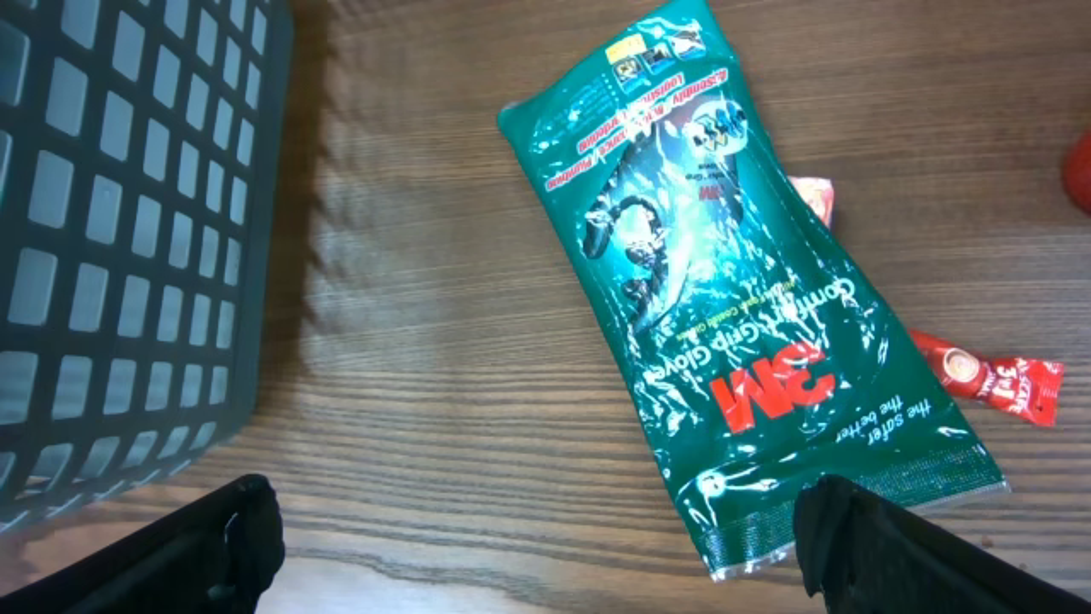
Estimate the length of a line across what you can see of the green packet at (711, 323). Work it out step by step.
Physical size ≈ 12.8 cm
Opposite edges: (624, 378), (838, 244)
Size in pixels = √((838 - 624)² + (378 - 244)²) = 252 px
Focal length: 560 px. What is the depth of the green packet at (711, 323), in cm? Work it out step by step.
Depth = focal length × physical size / size in pixels = 560 × 12.8 / 252 = 28.4 cm
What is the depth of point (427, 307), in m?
0.349
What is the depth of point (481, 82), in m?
0.368
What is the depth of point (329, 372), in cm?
35.1
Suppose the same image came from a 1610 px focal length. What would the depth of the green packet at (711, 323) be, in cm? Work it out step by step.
Depth = focal length × physical size / size in pixels = 1610 × 12.8 / 252 = 81.8 cm
